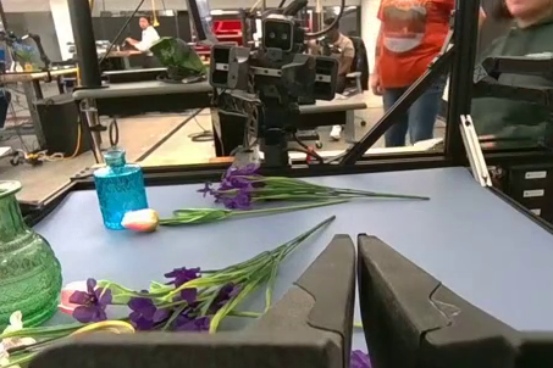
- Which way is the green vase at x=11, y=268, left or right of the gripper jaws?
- The green vase at x=11, y=268? left.
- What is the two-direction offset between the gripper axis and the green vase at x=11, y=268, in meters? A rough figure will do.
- It's 0.29m left and 0.14m down in the gripper's frame.
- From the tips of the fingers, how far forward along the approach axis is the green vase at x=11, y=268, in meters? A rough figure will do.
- I'd say 0.20m.
